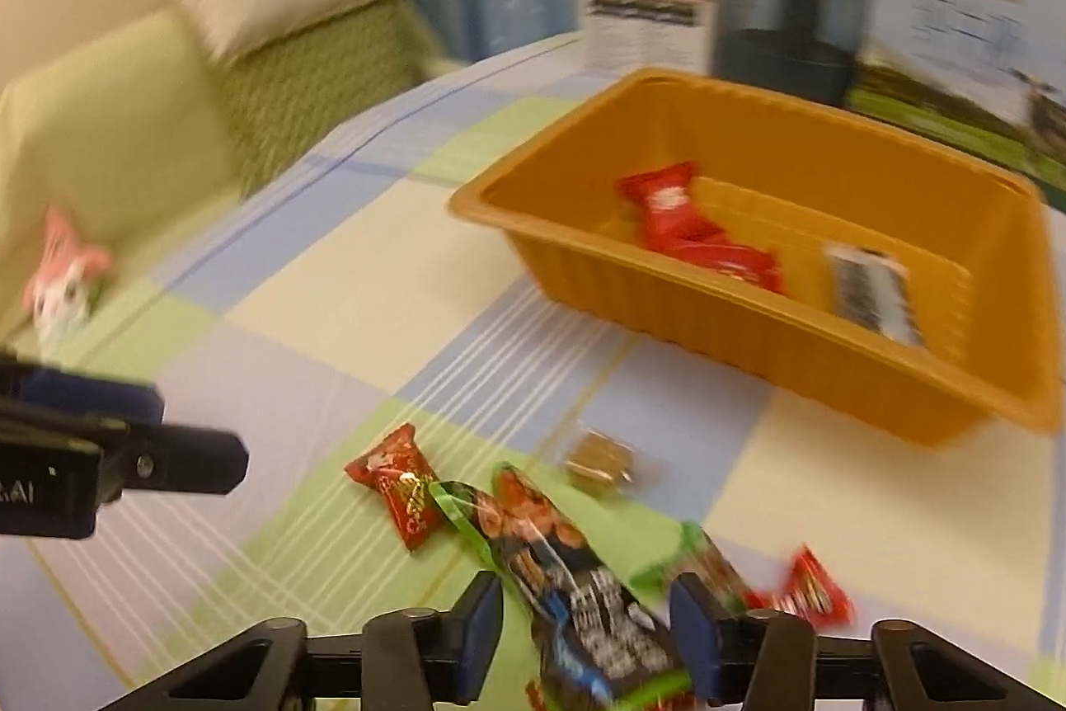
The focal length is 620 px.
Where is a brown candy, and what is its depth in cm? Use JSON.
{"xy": [598, 463], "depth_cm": 23.6}
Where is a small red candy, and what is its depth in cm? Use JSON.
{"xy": [805, 595], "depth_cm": 19.3}
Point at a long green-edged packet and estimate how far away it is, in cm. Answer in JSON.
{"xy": [578, 611], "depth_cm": 18.0}
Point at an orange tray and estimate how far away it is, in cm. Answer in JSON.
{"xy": [990, 397], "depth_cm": 18.3}
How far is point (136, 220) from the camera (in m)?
0.98
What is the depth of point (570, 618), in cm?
17.9
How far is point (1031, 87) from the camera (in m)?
0.35
